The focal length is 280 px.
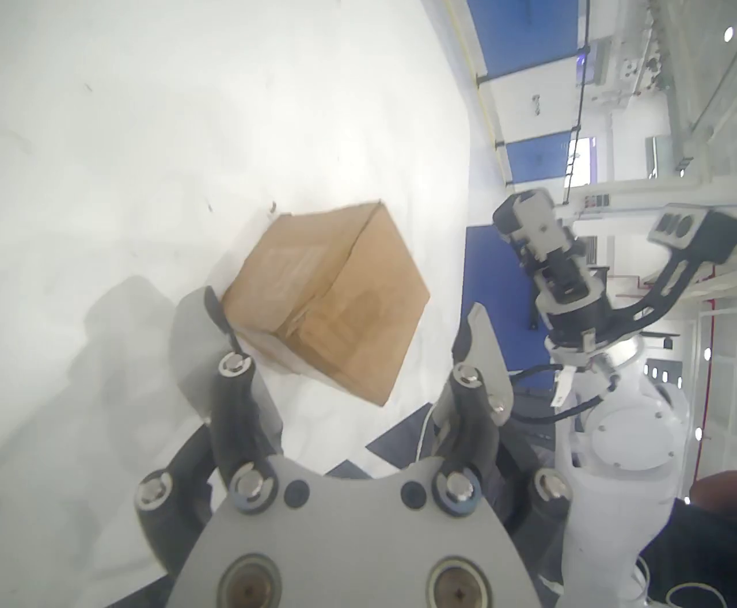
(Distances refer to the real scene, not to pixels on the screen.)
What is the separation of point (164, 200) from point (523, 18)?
12.845 feet

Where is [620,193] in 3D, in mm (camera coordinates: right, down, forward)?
(5407, -2283, 5316)

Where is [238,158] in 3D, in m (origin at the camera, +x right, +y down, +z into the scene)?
(-0.070, -0.085, 0.158)

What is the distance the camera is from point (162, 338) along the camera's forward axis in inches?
5.11

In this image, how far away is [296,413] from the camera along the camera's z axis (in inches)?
8.19

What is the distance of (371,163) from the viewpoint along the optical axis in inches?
10.96

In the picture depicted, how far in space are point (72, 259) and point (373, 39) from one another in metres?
0.335

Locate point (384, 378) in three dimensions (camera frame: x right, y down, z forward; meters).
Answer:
(0.013, 0.035, 0.130)

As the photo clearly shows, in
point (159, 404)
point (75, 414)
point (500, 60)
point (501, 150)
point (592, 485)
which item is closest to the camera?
point (75, 414)

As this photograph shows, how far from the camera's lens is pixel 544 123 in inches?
146.45

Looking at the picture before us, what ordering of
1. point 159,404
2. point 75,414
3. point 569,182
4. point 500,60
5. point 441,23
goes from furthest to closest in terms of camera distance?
1. point 569,182
2. point 500,60
3. point 441,23
4. point 159,404
5. point 75,414

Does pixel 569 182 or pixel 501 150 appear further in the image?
pixel 569 182

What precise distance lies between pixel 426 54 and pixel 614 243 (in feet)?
30.277

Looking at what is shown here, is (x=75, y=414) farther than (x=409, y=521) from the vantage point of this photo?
Yes

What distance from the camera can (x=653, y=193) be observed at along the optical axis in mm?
5052

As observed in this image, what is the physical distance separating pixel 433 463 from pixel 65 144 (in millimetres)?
169

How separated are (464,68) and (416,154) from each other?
144.30 inches

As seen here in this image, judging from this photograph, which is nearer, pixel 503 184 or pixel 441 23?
pixel 441 23

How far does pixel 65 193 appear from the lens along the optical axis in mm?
98

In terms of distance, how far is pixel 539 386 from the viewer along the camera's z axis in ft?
2.063

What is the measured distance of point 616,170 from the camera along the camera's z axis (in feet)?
17.981

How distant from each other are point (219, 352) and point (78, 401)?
7.5 cm

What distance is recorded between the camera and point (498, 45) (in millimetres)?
2729
